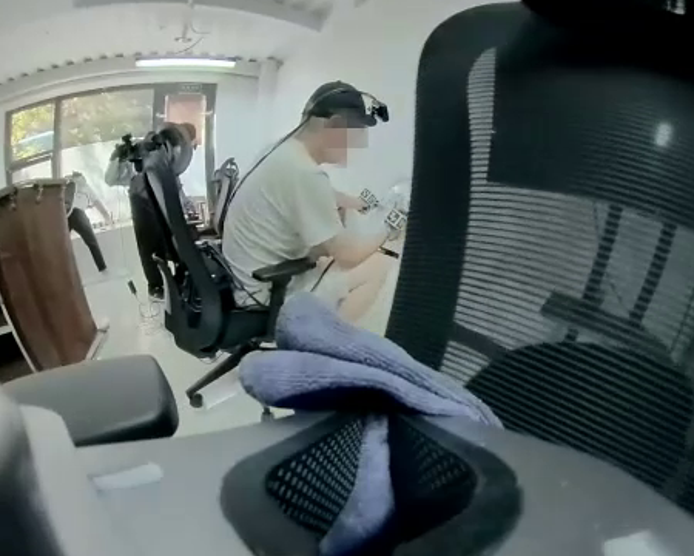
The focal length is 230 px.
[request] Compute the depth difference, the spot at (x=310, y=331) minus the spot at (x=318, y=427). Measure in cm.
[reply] 2.1 cm.
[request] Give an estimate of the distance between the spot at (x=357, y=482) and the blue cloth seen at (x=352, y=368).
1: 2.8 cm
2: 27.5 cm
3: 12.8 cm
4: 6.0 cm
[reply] 4
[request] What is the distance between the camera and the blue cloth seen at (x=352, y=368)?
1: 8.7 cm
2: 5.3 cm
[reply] 1
